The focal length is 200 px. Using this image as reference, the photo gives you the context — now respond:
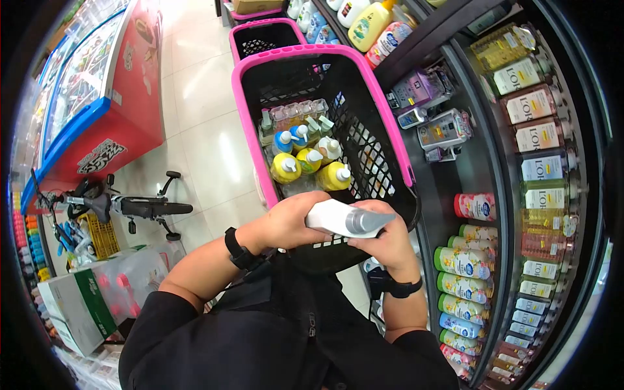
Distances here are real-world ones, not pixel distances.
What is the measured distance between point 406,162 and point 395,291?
12.83 inches

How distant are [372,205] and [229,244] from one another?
0.773 ft

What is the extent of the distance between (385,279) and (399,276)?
0.027m

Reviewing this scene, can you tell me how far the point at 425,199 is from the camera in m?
0.588

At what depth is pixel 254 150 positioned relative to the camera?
394mm

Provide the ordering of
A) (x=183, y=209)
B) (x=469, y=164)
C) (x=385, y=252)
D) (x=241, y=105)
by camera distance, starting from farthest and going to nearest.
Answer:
(x=183, y=209)
(x=469, y=164)
(x=241, y=105)
(x=385, y=252)

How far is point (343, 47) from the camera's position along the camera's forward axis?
455 millimetres

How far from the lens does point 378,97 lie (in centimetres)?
47.8

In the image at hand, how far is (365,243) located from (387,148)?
1.059 ft

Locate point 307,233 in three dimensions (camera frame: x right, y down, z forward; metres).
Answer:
(-0.009, 0.066, 0.315)

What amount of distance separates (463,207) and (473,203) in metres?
0.047

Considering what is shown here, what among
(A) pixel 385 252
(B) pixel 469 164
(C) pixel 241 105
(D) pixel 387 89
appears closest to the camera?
(A) pixel 385 252

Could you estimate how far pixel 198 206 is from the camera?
1.139 m

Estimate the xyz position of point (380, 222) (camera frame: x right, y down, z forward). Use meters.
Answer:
(0.091, 0.041, 0.258)

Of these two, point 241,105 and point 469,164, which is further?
point 469,164

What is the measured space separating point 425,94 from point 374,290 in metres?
0.501

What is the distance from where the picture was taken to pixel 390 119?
480 mm

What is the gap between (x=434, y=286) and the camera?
0.616 metres

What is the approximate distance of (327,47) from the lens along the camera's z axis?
0.443 m

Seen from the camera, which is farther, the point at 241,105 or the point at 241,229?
the point at 241,105

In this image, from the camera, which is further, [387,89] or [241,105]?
[387,89]

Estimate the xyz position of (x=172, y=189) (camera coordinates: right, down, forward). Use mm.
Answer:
(-931, -12, 1095)

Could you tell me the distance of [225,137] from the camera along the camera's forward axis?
5.326 feet
